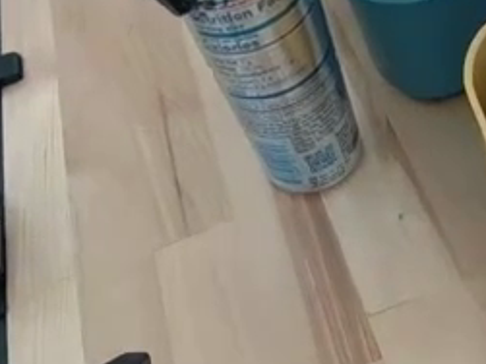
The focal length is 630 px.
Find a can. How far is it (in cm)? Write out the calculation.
Position in the image: (266, 49)
Edges: (212, 67), (325, 20)
Size in pixels = √((325 − 212)² + (67 − 20)²) = 122 px
True size ≈ 4.9 cm
Distance from the camera = focal length × true size ÷ size in pixels = 630 × 4.9 ÷ 122 = 25.3 cm
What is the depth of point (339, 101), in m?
0.288
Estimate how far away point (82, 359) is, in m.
0.319
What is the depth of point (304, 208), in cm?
32.1
